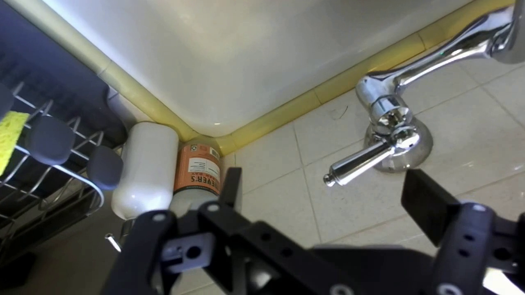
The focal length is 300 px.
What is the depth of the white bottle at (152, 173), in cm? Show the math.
Actual span ≈ 6.1 cm
Edges: (123, 167), (173, 178)
Span in pixels = √((173 - 123)² + (178 - 167)²) = 51 px
Distance from the camera = focal length · actual span / span in pixels = 300 · 6.1 / 51 = 35.9 cm
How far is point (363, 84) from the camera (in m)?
0.28
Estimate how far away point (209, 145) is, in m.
0.47
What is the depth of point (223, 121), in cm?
48.4
